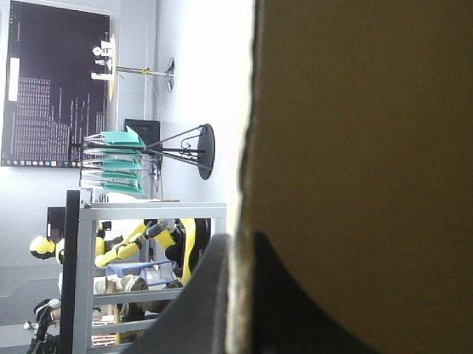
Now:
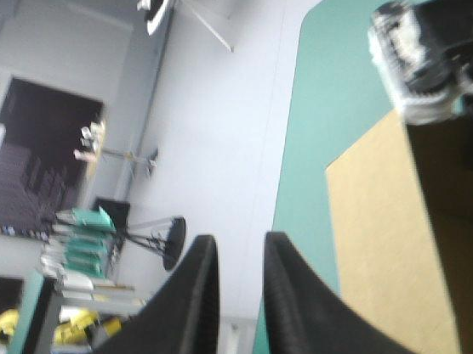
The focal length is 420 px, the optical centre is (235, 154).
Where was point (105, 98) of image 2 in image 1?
[110, 12]
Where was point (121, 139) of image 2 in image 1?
[135, 55]
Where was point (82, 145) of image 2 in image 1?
[97, 66]
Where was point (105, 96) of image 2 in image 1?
[109, 9]
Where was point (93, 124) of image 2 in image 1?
[103, 42]
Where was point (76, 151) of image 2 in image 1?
[92, 73]
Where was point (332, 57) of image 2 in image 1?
out of view
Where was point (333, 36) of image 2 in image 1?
out of view
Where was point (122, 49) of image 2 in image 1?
out of view
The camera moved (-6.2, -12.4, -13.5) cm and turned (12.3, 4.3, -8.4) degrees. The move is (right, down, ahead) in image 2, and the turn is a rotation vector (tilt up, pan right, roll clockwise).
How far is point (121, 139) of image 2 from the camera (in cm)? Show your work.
Match in image 1: (135, 55)
Lens distortion: small
Corrected for the turn = (135, 55) rotated by (-12.3, -4.3, 8.4) degrees = (114, 130)
Parallax in y = 130 - 139 = -9 px, too small to triangulate
Depth by eye ≈ 648.8 cm
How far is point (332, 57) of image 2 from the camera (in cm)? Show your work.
Match in image 1: out of view, so can't triangulate
Depth by eye ≈ 69.2 cm
